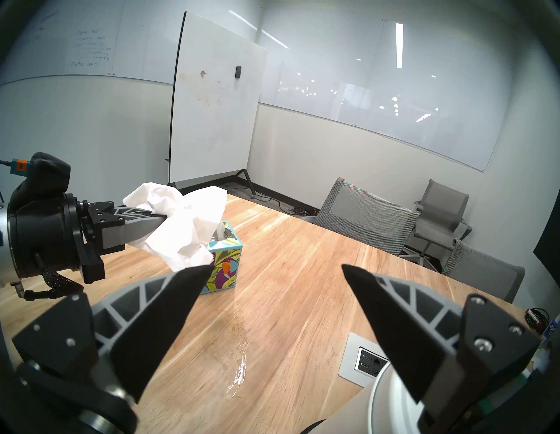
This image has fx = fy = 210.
Looking through the camera, the point at (333, 65) is about 217 cm away.
Looking through the camera, the point at (335, 111) is about 230 cm away.
Looking through the camera, the point at (310, 181) is about 267 cm away.
Looking through the camera, the point at (320, 97) is about 233 cm away.
Looking through the camera, the point at (334, 72) is about 218 cm away.
